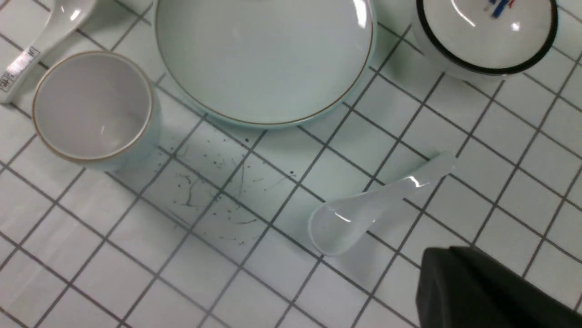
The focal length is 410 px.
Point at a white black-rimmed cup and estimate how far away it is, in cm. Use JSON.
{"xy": [484, 38], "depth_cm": 37.2}
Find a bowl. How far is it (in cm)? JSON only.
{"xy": [96, 106], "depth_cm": 29.7}
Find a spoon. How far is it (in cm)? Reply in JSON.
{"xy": [71, 15], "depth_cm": 33.6}
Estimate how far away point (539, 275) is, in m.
0.36
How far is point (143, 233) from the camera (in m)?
0.32
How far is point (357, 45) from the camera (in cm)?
36.1
